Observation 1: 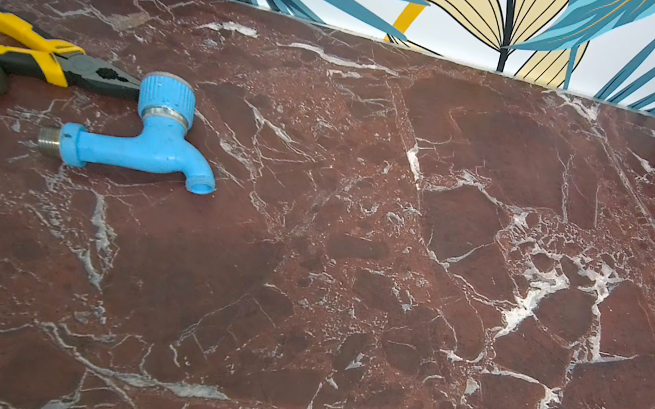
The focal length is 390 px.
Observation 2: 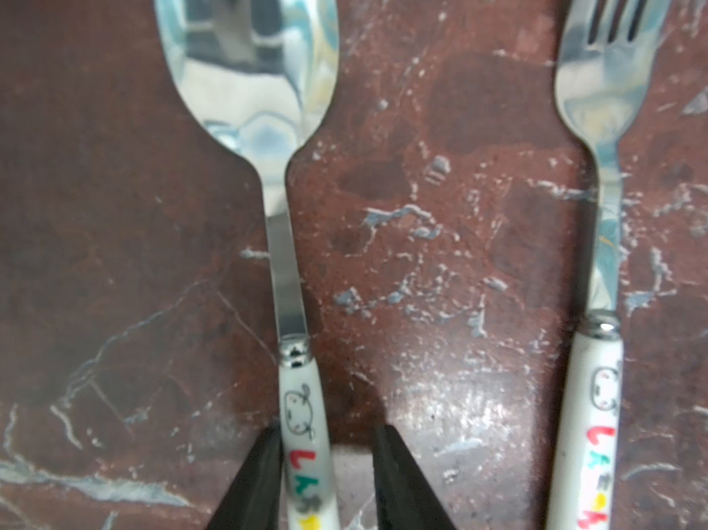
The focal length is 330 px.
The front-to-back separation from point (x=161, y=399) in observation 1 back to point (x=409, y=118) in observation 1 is 18.4 centimetres.
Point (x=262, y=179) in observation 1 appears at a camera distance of 33.8 centimetres.
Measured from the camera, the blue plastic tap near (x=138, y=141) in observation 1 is 30.3 centimetres away.
